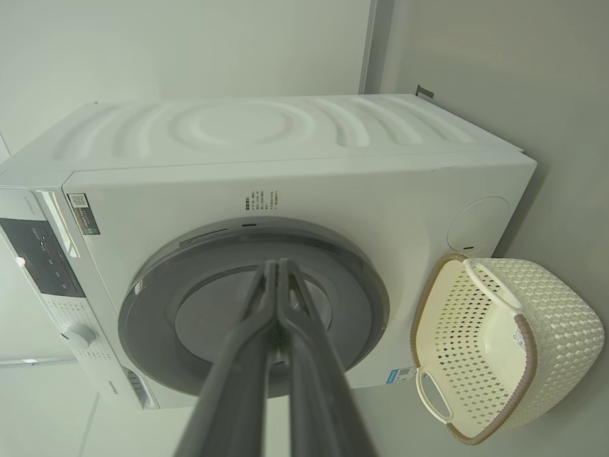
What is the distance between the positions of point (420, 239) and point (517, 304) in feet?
0.538

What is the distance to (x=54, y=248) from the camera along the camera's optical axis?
416 mm

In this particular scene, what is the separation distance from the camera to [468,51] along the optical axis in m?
0.671

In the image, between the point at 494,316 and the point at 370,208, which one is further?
the point at 494,316

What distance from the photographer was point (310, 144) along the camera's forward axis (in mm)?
483

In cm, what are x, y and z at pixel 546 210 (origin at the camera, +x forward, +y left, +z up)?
(52.4, -37.9, 2.8)

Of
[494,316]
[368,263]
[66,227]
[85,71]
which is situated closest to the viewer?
[66,227]

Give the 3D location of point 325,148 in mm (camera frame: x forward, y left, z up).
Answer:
(475, -31, 118)

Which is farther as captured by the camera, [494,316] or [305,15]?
[305,15]

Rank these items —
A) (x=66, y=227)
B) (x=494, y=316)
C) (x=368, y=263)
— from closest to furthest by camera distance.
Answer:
(x=66, y=227), (x=368, y=263), (x=494, y=316)

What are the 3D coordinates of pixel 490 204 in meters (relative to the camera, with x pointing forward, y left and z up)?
(0.522, -0.291, 0.038)

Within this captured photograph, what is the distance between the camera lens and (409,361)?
0.787 metres

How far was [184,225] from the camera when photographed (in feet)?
1.452

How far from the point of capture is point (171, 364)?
56.5 cm

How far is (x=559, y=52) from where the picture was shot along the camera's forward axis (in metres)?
0.484

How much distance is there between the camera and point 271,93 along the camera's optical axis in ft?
3.140

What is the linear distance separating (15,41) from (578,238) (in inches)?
50.16

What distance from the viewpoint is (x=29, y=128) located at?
0.866 m

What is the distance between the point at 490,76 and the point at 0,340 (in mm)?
1868

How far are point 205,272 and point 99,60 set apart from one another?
0.761 m

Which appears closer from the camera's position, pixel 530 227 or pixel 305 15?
pixel 530 227

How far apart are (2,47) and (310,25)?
818 millimetres

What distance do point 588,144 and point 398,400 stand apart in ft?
2.991
